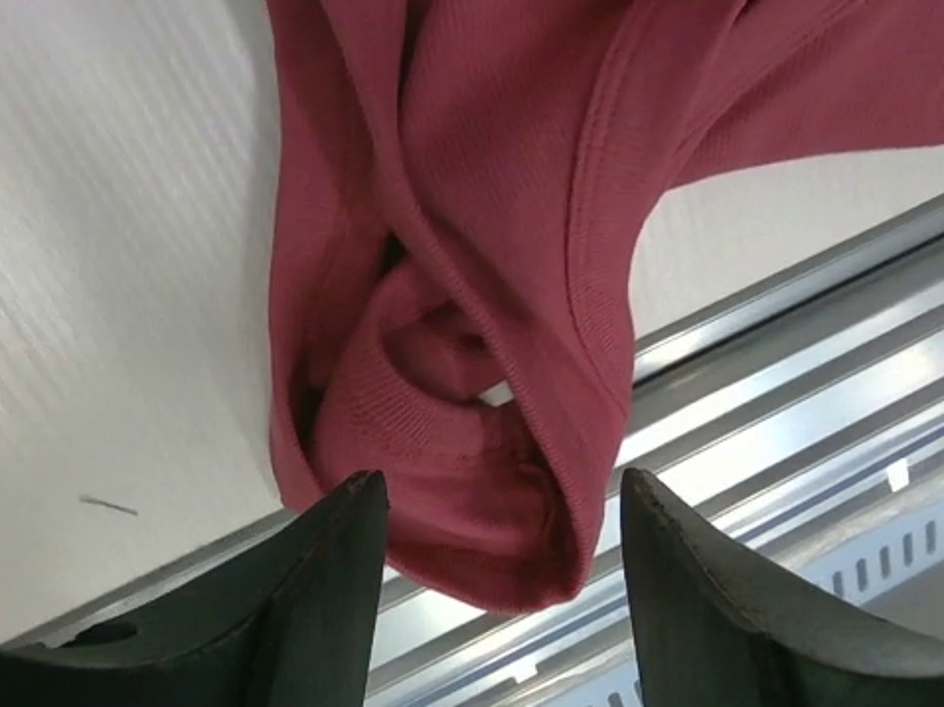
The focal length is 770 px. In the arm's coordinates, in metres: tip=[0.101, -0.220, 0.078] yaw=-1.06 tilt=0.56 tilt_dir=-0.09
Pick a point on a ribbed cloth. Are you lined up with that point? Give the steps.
Ribbed cloth: pixel (506, 79)
Going straight down, the gripper lands at: (438, 393)
Offset right in the image ≈ 0.014 m
Offset up in the image ≈ 0.072 m
Image right, in the arm's axes = (cos(yaw), sin(yaw)) = (cos(-1.06), sin(-1.06)) = (0.489, -0.872)
Image up, in the arm's axes = (-sin(yaw), cos(yaw)) = (0.872, 0.489)
Move = offset right × image right + offset up × image up = 0.014 × (0.489, -0.872) + 0.072 × (0.872, 0.489) = (0.070, 0.023) m
Goal = tip + move = (0.101, -0.220) + (0.070, 0.023) = (0.171, -0.197) m
Distance to move = √(0.070² + 0.023²) = 0.074 m
Lined up (within 0.02 m)? 0.074 ≥ 0.02, so no
